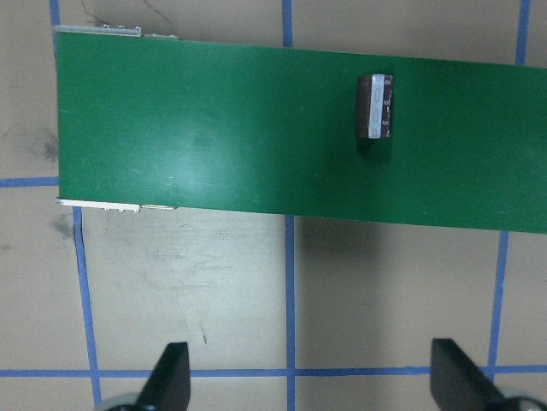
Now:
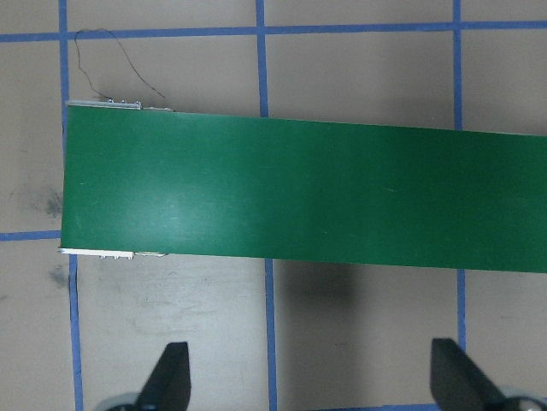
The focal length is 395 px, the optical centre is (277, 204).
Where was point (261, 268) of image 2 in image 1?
[280, 222]
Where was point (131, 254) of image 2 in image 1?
[137, 207]
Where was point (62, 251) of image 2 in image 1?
[61, 202]
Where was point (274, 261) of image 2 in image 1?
[294, 216]
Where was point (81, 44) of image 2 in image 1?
out of view
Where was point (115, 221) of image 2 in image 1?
[118, 169]
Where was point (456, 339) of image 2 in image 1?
[492, 302]
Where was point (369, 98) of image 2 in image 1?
[414, 24]
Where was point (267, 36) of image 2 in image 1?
out of view
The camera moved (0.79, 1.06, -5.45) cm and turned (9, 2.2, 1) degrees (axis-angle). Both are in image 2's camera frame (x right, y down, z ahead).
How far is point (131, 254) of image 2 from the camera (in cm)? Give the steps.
In image 1: (137, 207)
Lens distortion: small
Corrected for the turn = (137, 207) rotated by (-9, -2.2, -1) degrees = (118, 273)
Parallax in y = 273 - 254 = 19 px
Pixels from centre = 273 - 204 = 69 px
Depth = (focal length · move down - pixels from centre · move ahead) / parallax = (395 · 1.06 - 69 · (-5.45)) / 19 = (418.7 - (-376.05)) / 19 = 794.75 / 19 = 41.8 cm
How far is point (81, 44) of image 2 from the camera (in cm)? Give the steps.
In image 1: out of view, so can't triangulate
Depth by eye ≈ 48.6 cm
